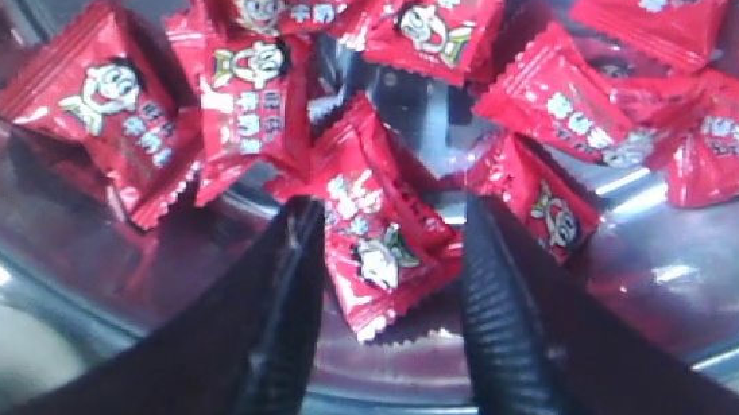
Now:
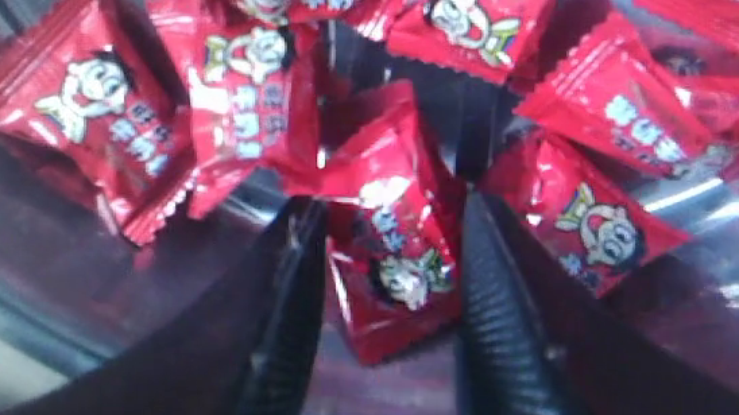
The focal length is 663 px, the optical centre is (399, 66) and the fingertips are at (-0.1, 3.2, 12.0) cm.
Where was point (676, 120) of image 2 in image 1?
[604, 113]
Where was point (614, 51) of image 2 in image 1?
[553, 56]
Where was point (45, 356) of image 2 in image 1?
[62, 323]
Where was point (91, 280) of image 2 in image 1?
[102, 259]
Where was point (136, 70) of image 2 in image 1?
[147, 75]
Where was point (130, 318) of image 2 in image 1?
[136, 294]
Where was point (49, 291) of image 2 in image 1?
[65, 271]
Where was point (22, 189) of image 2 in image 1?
[40, 182]
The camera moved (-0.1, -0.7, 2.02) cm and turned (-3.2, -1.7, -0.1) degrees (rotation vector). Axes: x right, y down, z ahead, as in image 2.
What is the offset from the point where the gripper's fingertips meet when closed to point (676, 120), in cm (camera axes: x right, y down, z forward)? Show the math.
Match in image 1: (604, 113)
Lens distortion: small
Corrected for the turn = (604, 113) rotated by (3.2, 1.7, 0.1) degrees = (625, 77)
Parallax in x = 625 − 676 = -51 px
Pixels from centre = 625 − 399 = 226 px
Depth = (focal length × move right − pixels from centre × move ahead) / parallax = (663 × (-0.1) − 226 × 2.02) / (-51) = (-66.3 − 456.52) / (-51) = -522.82 / (-51) = 10.3 cm
Right of the camera = (x − centre x) × depth / focal length = (676 − 399) × 10.3 / 663 = 4.3 cm
Down from the camera = (y − centre y) × depth / focal length = (120 − 66) × 10.3 / 663 = 0.8 cm
Offset = (right, down, depth) − fingertips = (4.3, 0.8, 10.3) − (-0.1, 3.2, 12.0) = (4.4, -2.4, -1.7) cm
Between the fingers? no
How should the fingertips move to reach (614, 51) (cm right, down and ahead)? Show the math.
Match in image 1: (553, 56)
Lens distortion: small
Corrected for the turn = (553, 56) rotated by (3.2, 1.7, 0.1) degrees = (574, 19)
Parallax in x = 574 − 614 = -40 px
Pixels from centre = 574 − 399 = 175 px
Depth = (focal length × move right − pixels from centre × move ahead) / parallax = (663 × (-0.1) − 175 × 2.02) / (-40) = (-66.3 − 353.5) / (-40) = -419.8 / (-40) = 10.5 cm
Right of the camera = (x − centre x) × depth / focal length = (614 − 399) × 10.5 / 663 = 3.4 cm
Down from the camera = (y − centre y) × depth / focal length = (51 − 66) × 10.5 / 663 = -0.2 cm
Offset = (right, down, depth) − fingertips = (3.4, -0.2, 10.5) − (-0.1, 3.2, 12.0) = (3.5, -3.4, -1.5) cm
Between the fingers? no
